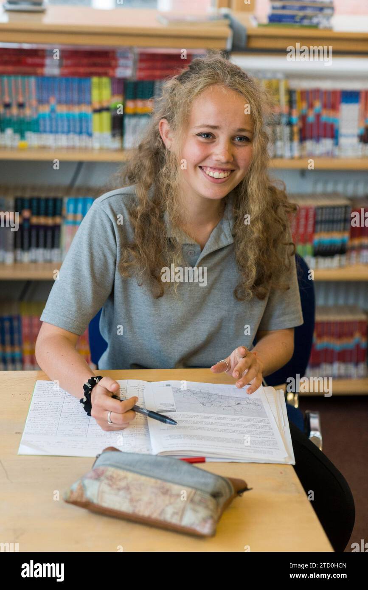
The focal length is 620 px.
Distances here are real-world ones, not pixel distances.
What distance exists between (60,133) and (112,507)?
1.88 meters

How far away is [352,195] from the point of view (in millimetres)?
2838

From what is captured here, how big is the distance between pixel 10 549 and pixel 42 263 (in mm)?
1853

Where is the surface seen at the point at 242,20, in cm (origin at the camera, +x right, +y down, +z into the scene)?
(23, -108, 245)

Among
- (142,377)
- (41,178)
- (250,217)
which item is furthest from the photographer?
(41,178)

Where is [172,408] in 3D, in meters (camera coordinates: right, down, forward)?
(-0.02, 0.20, 1.11)

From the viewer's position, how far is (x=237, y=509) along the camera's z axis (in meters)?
0.87

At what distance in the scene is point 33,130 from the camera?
7.88 ft

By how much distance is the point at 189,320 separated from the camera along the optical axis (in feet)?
4.75

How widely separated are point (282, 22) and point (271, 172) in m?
0.55

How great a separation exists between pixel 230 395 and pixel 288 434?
15 cm

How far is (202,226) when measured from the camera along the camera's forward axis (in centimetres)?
149

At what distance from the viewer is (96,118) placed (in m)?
2.40

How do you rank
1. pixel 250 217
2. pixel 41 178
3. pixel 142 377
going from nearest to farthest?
1. pixel 142 377
2. pixel 250 217
3. pixel 41 178

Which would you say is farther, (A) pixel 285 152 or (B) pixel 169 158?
(A) pixel 285 152

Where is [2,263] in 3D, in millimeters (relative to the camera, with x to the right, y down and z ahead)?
(-740, -129, 2539)

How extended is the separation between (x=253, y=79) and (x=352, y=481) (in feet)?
4.95

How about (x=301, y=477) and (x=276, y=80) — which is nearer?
(x=301, y=477)

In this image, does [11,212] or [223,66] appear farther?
[11,212]

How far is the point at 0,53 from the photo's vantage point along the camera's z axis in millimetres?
2311

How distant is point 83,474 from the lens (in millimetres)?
918

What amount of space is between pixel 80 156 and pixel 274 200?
1.05 metres

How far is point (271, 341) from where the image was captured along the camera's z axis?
4.91ft
